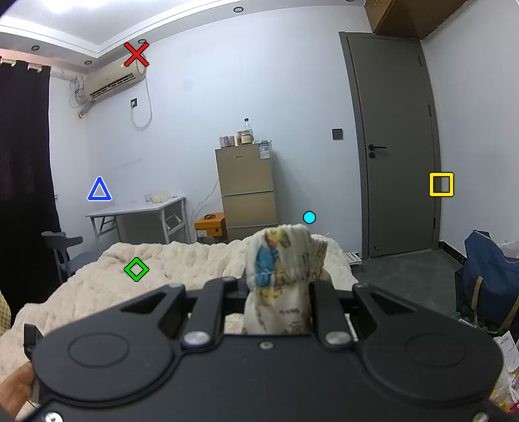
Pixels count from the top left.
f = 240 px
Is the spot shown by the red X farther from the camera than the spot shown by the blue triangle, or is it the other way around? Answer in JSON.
{"value": "spot shown by the blue triangle"}
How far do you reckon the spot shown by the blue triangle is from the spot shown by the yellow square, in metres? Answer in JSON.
{"value_m": 3.67}
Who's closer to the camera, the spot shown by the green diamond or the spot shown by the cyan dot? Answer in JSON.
{"value": "spot shown by the green diamond"}
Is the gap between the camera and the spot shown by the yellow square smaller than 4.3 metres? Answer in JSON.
{"value": true}
